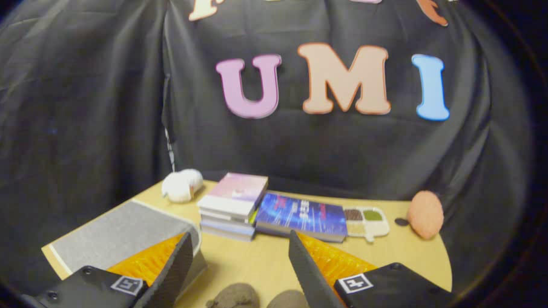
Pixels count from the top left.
How far away does pixel (276,218) sit from the point where this was shot (centimetres)?

about 50.2 cm

Is pixel (249,170) more distant from the camera than 40 cm? Answer yes or no.

yes

Who's closer to the camera, pixel (263,57) or pixel (297,185)?

pixel (263,57)

